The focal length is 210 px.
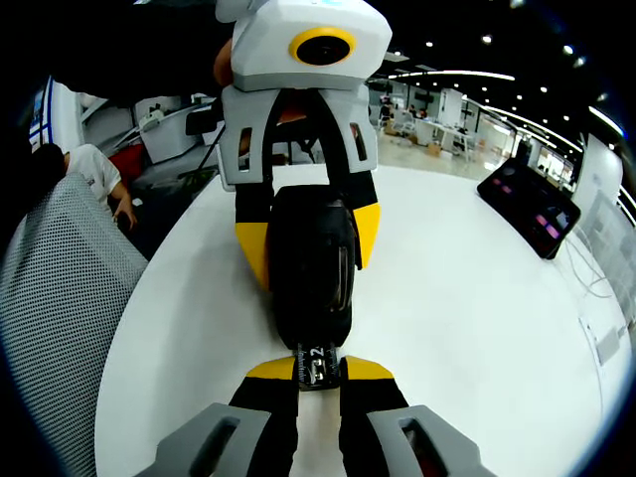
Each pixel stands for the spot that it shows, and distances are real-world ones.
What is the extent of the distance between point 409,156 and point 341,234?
3.37 m

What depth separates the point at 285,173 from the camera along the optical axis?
1.280 ft

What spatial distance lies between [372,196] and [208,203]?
0.27 metres

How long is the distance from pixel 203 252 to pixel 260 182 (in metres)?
0.14

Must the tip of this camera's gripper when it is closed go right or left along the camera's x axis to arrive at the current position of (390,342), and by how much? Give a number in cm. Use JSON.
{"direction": "right", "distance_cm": 4.6}

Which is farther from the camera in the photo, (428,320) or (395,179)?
(395,179)

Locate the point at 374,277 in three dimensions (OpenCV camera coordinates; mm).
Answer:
(48, 21, 181)

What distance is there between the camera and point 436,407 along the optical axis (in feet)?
0.31

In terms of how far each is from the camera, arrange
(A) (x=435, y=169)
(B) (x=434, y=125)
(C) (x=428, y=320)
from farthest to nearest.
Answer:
(B) (x=434, y=125) → (A) (x=435, y=169) → (C) (x=428, y=320)

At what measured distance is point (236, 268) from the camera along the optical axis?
0.19 meters

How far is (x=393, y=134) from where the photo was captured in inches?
146.29

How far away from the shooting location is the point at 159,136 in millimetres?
744

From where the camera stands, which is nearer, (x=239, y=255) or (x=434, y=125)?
(x=239, y=255)

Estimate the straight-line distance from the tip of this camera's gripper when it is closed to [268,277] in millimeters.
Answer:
60

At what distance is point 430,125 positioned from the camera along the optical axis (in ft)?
10.26

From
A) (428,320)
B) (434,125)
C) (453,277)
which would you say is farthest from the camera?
(434,125)

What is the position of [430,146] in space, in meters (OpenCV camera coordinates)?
(2.027, -1.966, 3.110)

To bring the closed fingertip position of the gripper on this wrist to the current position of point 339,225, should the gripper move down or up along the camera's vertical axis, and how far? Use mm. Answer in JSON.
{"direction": "up", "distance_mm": 75}

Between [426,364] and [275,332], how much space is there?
112 millimetres

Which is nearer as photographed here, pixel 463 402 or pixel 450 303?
pixel 463 402

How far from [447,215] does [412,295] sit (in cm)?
18.1

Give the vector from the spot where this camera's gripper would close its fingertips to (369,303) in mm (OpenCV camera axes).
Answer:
(35, -22, 36)

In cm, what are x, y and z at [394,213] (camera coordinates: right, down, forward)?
(9.9, -5.4, 26.6)

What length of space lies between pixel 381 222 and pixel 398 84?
5.58 metres

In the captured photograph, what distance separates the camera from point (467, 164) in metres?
2.98

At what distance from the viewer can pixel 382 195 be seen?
1.002 feet

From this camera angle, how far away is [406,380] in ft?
0.37
